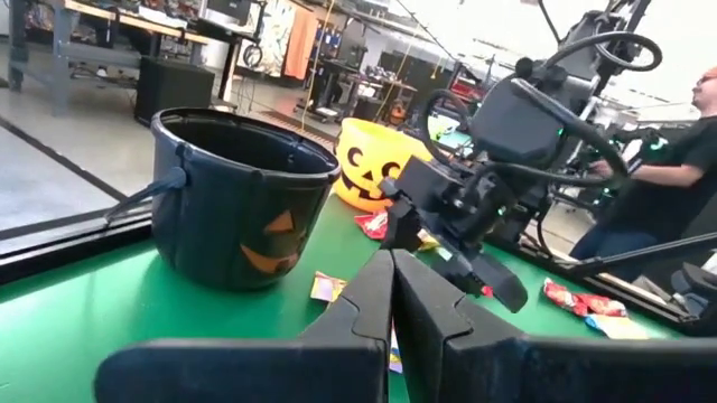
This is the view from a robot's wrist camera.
Give me the difference in range between the spot at pixel <251, 37> and the spot at pixel <36, 175>, the first being farther. Report lengths in centimeters. about 170 centimeters
please estimate depth for the spot at pixel <226, 239>
Report lengths in centimeters. about 30 centimeters
Checking: how far is the spot at pixel <185, 84> from my camera right now, in centimeters? about 316 centimeters
